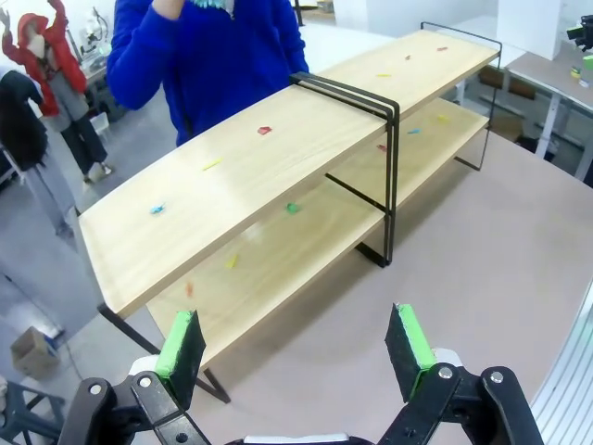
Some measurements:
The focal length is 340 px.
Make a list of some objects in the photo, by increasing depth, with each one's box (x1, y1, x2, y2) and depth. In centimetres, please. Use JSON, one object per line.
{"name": "cardboard box", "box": [10, 327, 59, 380], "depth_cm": 124.4}
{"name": "cardboard box", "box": [491, 116, 523, 143], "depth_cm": 205.0}

